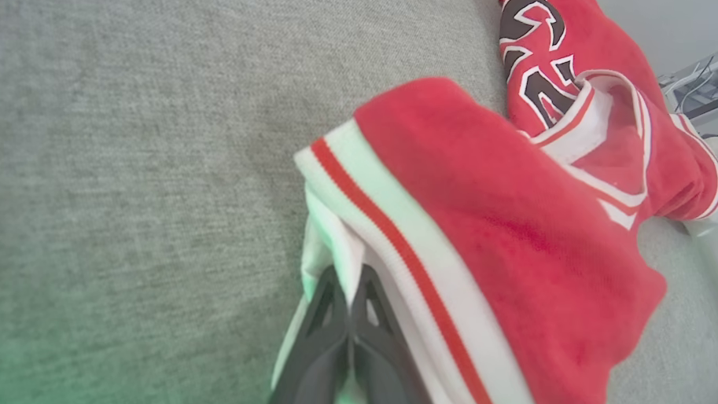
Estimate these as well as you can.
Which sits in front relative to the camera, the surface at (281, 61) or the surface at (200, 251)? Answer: The surface at (200, 251).
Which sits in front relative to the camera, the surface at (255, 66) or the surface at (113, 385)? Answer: The surface at (113, 385).
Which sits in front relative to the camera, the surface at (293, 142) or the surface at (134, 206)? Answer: The surface at (134, 206).
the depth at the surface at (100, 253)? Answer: 9 cm.
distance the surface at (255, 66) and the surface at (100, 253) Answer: 7 cm.
